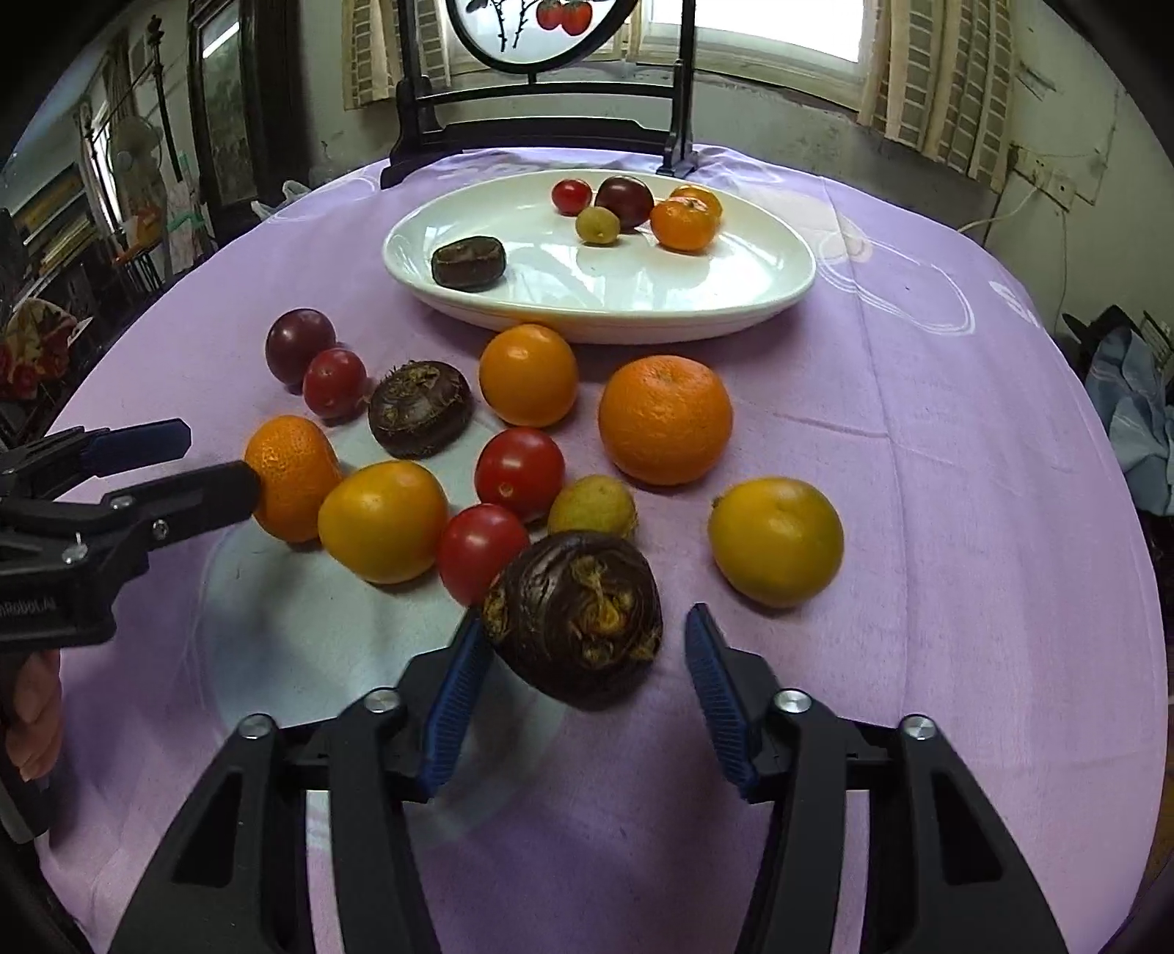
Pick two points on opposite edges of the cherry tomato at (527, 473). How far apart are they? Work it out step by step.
Actual span: about 2.7 cm
Edges: (482, 451), (560, 490)
Span in pixels = sqrt((560 - 482)^2 + (490 - 451)^2) = 87 px
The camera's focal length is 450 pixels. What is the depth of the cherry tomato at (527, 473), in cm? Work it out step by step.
Depth = focal length * actual span / span in pixels = 450 * 2.7 / 87 = 14.0 cm
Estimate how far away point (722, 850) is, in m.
0.09
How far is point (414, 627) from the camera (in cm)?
12.8
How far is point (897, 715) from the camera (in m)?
0.11
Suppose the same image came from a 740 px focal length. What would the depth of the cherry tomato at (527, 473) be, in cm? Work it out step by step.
Depth = focal length * actual span / span in pixels = 740 * 2.7 / 87 = 23.0 cm
